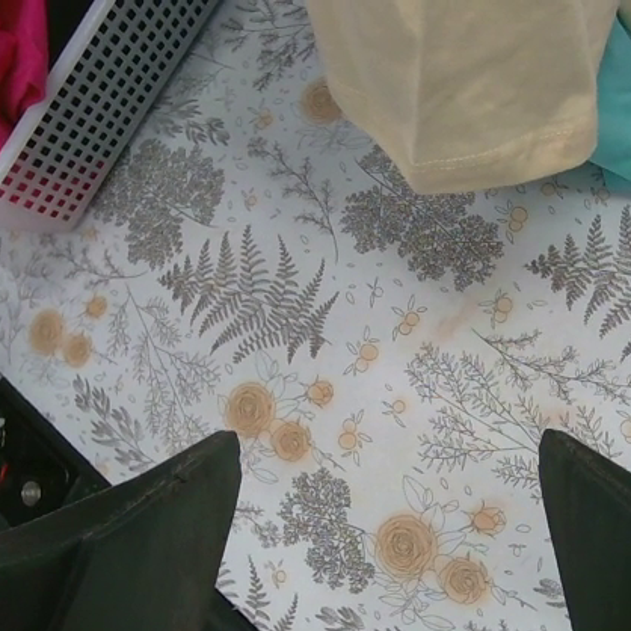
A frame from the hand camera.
Q: Which way must the camera pan, left or right, for the cream cloth located at (509, 61) to leave the frame without ever passing the middle?
(A) left
(B) right
A: A
Q: Does a leftward nudge carry the white basket located at (130, 44) away from the centre or toward the centre of the image?
(A) away from the centre
(B) toward the centre
A: A
